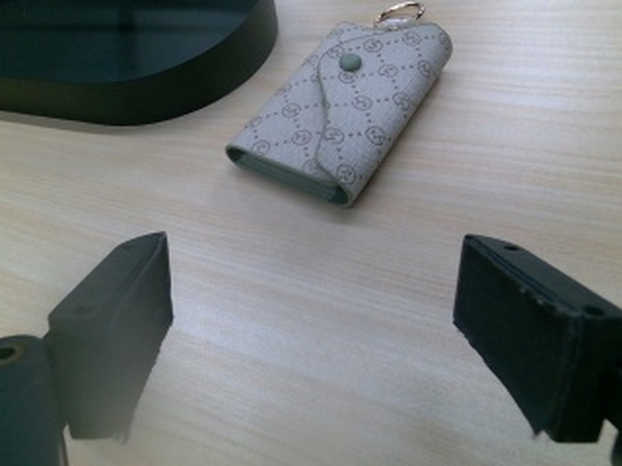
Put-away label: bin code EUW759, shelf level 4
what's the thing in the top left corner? A dark, tray-like object with a rounded corner
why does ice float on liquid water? Ice is less dense than liquid water because water expands as it freezes.
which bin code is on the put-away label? EUW759
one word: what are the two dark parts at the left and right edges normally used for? Gripping
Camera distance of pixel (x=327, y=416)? Around 13.9 cm
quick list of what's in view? Patterned case, dark rounded object, gripper fingers, wooden-looking tabletop
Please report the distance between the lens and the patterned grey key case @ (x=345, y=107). Around 18.3 cm
